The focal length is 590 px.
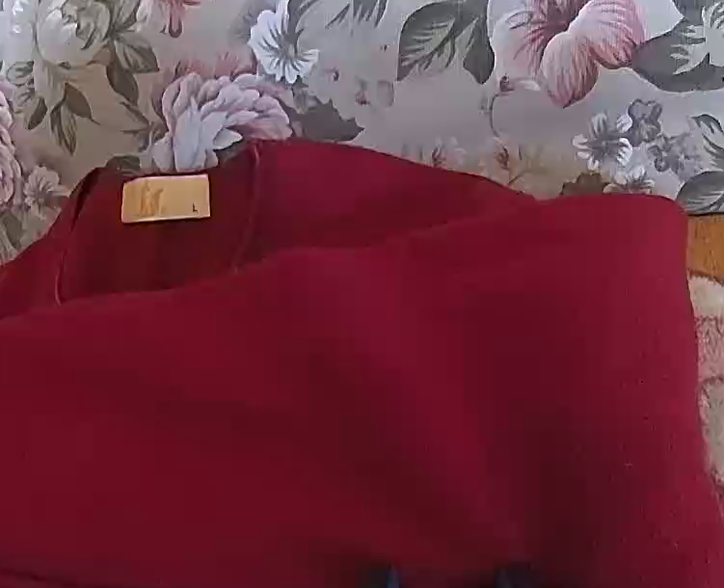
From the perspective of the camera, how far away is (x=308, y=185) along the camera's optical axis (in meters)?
0.238

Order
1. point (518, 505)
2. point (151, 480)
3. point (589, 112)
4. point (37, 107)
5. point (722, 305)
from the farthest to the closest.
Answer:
point (37, 107) > point (589, 112) > point (722, 305) > point (151, 480) > point (518, 505)

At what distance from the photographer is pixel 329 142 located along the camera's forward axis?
0.245 metres

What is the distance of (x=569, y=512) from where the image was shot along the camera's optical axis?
0.367 feet

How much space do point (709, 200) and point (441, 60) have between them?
121 mm

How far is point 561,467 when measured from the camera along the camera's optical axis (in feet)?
0.393

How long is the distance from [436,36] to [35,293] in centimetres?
20.5

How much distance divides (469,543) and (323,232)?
14.5 centimetres

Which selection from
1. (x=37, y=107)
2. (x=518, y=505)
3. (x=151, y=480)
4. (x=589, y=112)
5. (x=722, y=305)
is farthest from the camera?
(x=37, y=107)

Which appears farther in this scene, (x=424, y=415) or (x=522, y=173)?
(x=522, y=173)

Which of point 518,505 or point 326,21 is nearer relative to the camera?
point 518,505

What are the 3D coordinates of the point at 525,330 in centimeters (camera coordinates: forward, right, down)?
(14.9, 4.2, 0.9)

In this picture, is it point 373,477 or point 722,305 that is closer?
point 373,477

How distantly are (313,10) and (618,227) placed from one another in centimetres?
14.4

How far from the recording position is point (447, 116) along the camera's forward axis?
0.230m

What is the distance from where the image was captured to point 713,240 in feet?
0.668

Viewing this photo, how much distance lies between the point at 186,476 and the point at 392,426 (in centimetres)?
5.6

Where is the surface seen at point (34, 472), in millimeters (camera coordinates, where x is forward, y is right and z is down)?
(153, -100, 47)

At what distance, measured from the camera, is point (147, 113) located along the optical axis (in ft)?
0.833

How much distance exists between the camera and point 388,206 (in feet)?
0.767

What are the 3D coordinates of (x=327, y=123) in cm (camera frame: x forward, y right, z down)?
(24.1, -1.5, -7.1)

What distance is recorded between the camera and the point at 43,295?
0.808ft

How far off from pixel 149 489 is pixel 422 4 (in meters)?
0.191
